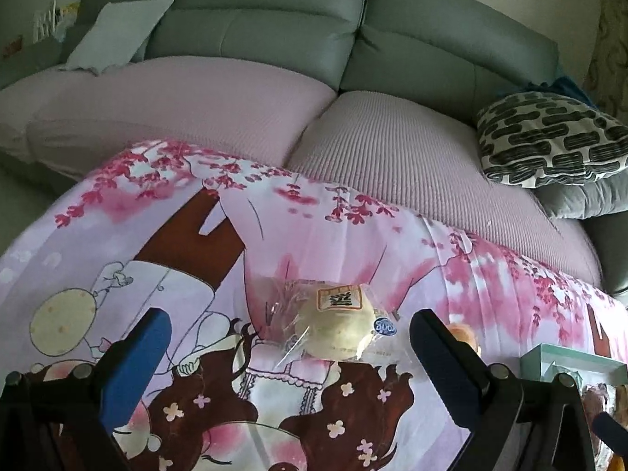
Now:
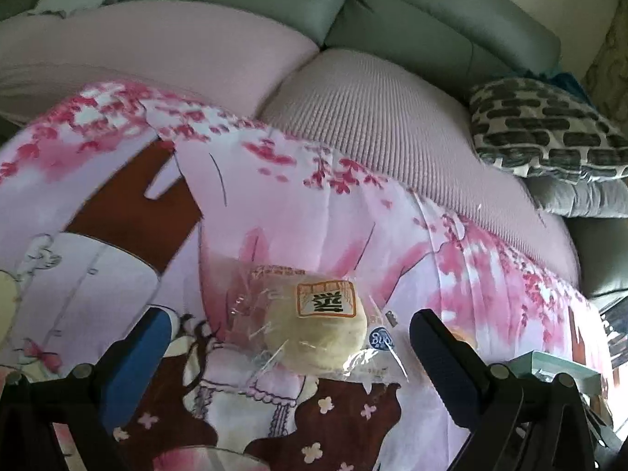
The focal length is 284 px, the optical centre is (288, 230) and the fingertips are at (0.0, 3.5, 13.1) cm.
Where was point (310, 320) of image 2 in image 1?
[327, 312]
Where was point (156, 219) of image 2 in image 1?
[209, 250]
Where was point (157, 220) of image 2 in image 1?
[210, 250]
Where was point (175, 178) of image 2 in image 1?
[221, 219]
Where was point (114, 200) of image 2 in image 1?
[173, 236]
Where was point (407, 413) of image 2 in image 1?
[419, 399]
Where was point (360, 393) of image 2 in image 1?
[376, 380]
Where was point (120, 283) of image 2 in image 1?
[183, 296]
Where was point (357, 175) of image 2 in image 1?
[370, 207]
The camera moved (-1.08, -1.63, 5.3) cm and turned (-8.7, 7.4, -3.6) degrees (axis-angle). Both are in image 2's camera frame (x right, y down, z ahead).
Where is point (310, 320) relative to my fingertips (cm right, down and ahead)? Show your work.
Same point in image 1: (327, 312)
Lens distortion: small
With the camera's turn undone = (327, 312) rotated by (8.7, -7.4, 3.6) degrees = (286, 267)
Shift in y = 267 - 320 = -53 px
Pixels from centre = 267 - 230 = 37 px
Depth = (focal length * move down - pixels from centre * move ahead) / shift = (284 * (-1.63) - 37 * 5.3) / (-53) = (-462.92 - 196.1) / (-53) = -659.02 / (-53) = 12.4 cm
Right of the camera: about 1.0 cm
Down from the camera: about 4.1 cm
Offset = (right, down, depth) - fingertips = (1.0, 4.1, 12.4) - (0.0, 3.5, 13.1) = (1.0, 0.6, -0.7) cm
Between the fingers? yes
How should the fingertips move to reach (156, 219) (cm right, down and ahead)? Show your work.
Same point in image 1: (209, 250)
Lens distortion: too large to triangulate
Depth by eye: about 17.5 cm
Right of the camera: about -8.8 cm
Down from the camera: about -0.7 cm
Offset = (right, down, depth) - fingertips = (-8.8, -0.7, 17.5) - (0.0, 3.5, 13.1) = (-8.8, -4.2, 4.4) cm
Between the fingers? no
